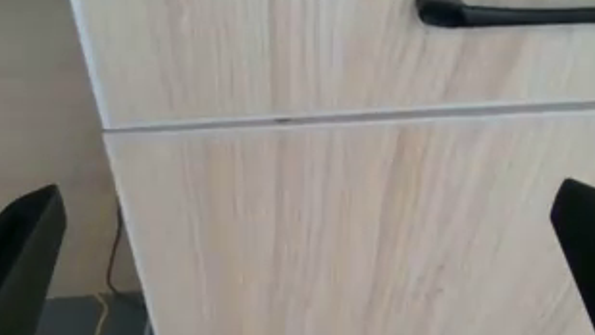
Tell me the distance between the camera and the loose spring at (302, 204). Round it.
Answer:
Can't see any loose spring.
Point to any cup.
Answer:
Can't see any cup.
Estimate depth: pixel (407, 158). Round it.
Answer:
Around 39 cm.
